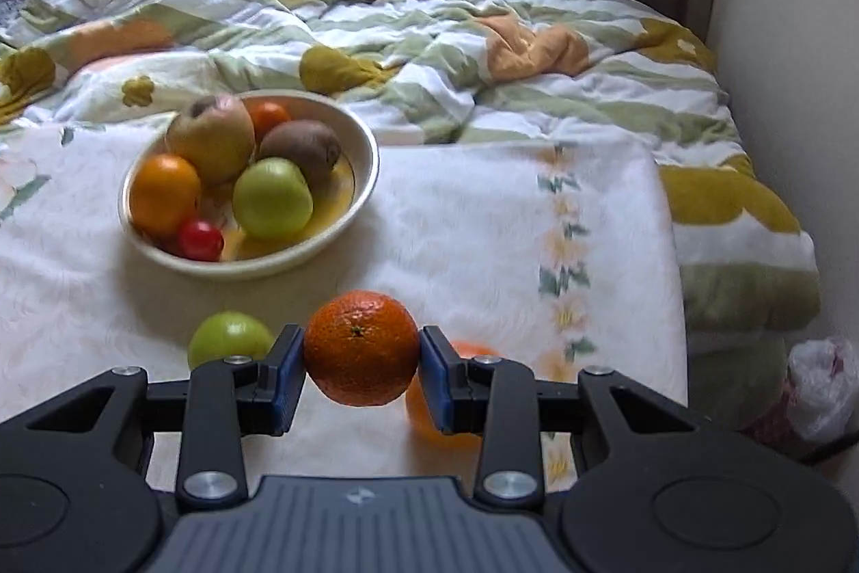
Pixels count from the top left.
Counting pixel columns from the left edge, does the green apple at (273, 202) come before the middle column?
yes
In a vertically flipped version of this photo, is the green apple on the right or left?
left
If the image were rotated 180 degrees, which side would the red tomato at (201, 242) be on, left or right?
right
